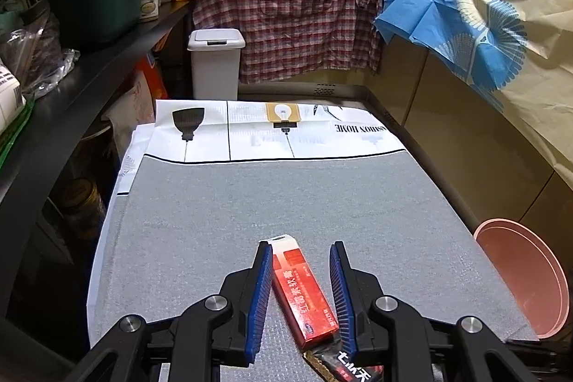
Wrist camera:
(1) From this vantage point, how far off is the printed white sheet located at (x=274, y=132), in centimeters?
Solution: Depth: 47.0 centimeters.
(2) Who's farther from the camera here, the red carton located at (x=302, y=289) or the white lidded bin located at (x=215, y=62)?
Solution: The white lidded bin is farther.
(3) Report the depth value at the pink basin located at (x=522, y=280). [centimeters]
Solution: About 43.8 centimeters.
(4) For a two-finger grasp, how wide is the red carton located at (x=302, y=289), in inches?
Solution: About 1.5 inches across.
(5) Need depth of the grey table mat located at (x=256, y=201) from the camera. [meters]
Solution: I'd say 0.353 meters.
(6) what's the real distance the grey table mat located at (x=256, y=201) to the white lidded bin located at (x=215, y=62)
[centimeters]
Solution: I'd say 70.8 centimeters.
